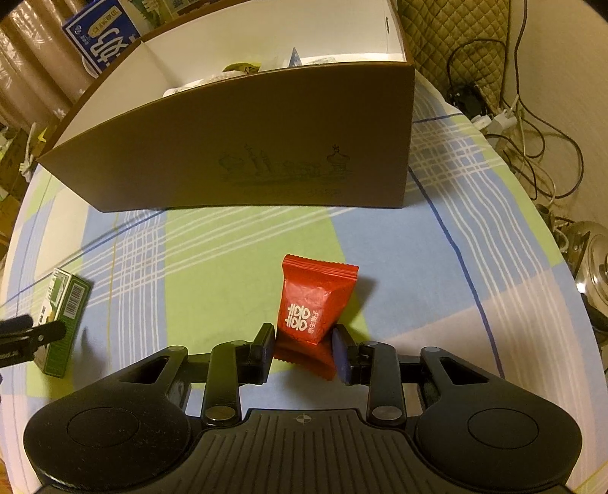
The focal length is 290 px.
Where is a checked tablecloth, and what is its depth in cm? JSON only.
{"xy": [236, 266], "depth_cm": 21.2}
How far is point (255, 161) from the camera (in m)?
0.172
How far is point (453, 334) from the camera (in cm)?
15.6
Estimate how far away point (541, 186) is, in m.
0.484
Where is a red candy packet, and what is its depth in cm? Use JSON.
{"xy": [313, 304], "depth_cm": 13.8}
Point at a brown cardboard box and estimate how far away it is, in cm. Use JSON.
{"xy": [247, 151], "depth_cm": 16.4}
